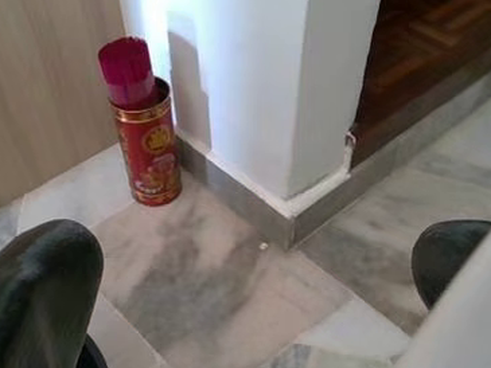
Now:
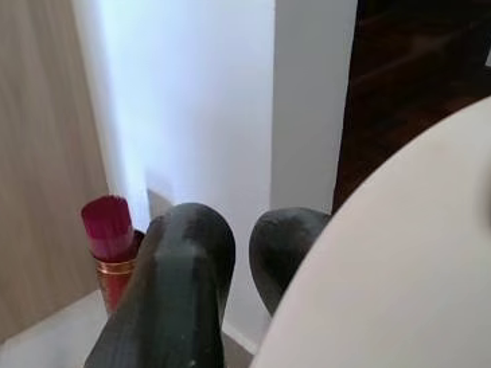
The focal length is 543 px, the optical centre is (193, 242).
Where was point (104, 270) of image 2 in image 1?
[122, 118]
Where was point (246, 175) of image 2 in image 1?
[280, 7]
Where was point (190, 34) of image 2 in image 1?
out of view
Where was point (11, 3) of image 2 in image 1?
out of view
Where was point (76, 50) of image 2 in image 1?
out of view
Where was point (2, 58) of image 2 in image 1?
out of view
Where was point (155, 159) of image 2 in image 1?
out of view
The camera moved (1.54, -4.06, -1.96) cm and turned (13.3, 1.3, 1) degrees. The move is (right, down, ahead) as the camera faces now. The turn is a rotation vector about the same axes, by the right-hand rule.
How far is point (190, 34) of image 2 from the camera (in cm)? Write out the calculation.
Match in image 1: out of view, so can't triangulate
Estimated depth ≈ 70.4 cm
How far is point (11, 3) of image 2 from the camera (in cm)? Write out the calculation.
Match in image 1: out of view, so can't triangulate
Estimated depth ≈ 84.7 cm
